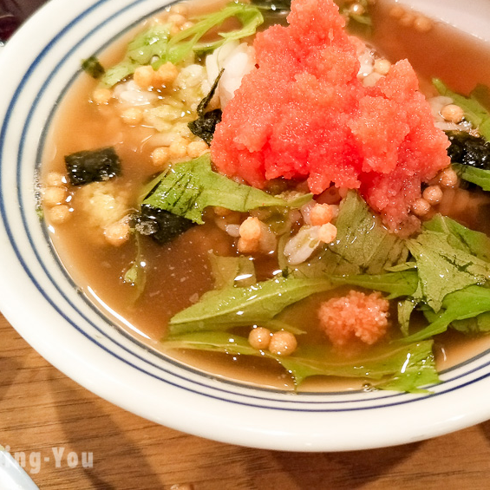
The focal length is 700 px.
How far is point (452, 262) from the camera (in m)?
0.156
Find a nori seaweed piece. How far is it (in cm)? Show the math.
Position in the image: (206, 117)
Opposite edges: (200, 138), (221, 69)
Span in the image = √((221 − 200)² + (138 − 69)²) = 72 px
Real span ≈ 1.9 cm
Distance from the camera = focal length × real span ÷ span in the image = 700 × 1.9 ÷ 72 = 18.5 cm
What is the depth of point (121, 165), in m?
0.184
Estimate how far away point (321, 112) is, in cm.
15.3
